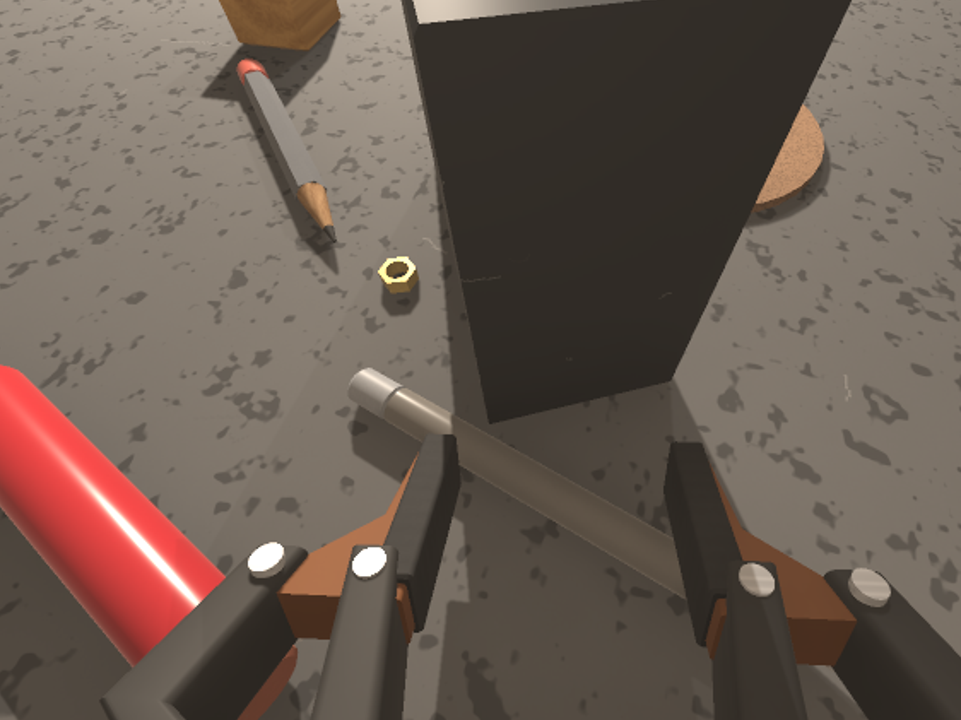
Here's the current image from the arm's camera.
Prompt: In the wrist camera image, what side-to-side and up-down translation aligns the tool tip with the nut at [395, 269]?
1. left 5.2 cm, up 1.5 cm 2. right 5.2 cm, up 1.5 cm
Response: 1

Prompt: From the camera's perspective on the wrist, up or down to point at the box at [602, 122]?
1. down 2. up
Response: 2

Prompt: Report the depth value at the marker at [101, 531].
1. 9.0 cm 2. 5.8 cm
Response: 1

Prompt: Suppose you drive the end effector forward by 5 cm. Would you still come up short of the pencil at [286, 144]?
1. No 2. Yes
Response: 2

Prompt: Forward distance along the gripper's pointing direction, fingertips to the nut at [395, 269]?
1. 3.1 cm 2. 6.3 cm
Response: 2

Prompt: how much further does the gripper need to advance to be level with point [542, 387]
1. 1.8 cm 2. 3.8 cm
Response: 1

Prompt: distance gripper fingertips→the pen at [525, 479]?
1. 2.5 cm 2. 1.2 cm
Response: 2

